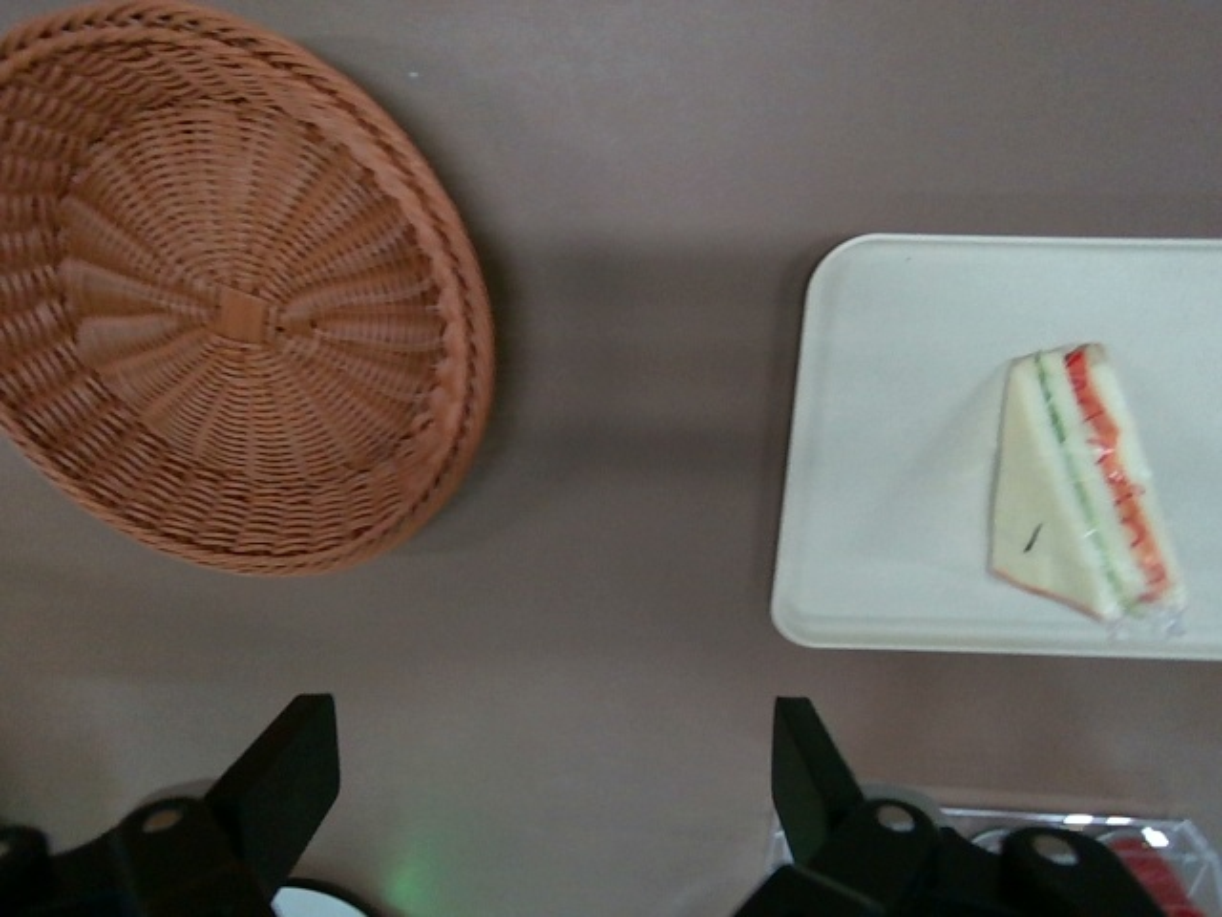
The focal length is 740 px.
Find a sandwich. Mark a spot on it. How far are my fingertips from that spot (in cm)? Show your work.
Where the fingertips would meet: pixel (561, 705), depth ≈ 16.3 cm
Sandwich: pixel (1079, 484), depth ≈ 37.8 cm
Forward = object depth - fingertip depth = 37.8 - 16.3 = 21.5 cm
Right of the fingertips ≈ 25.0 cm
Down from the fingertips ≈ -4.4 cm
Straight-line distance = sqrt(forward^2 + right^2 + down^2) = sqrt(21.5^2 + 25.0^2 + (-4.4)^2) = 33.3 cm
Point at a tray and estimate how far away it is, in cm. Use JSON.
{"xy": [898, 421], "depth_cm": 43.5}
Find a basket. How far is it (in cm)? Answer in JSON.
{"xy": [228, 316], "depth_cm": 41.7}
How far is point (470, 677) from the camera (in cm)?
53.3
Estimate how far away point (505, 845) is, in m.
0.606
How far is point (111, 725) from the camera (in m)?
0.572
